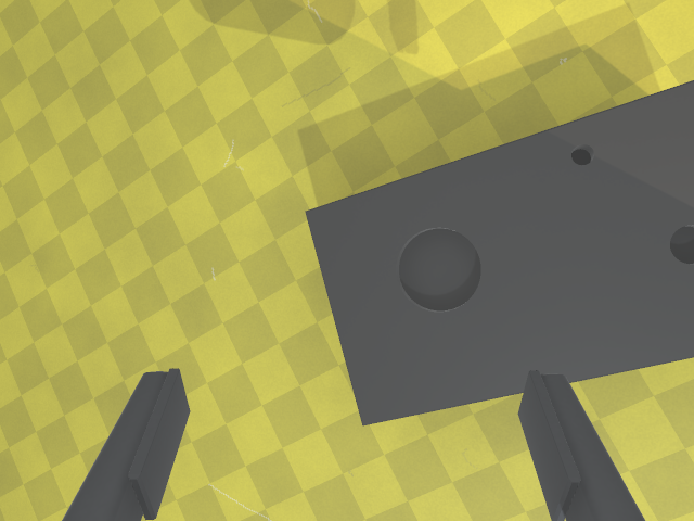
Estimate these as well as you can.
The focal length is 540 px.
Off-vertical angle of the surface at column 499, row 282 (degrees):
90°
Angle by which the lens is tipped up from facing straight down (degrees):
17°
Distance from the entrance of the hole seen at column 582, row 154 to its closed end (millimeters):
6 mm
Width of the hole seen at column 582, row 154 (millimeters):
6 mm
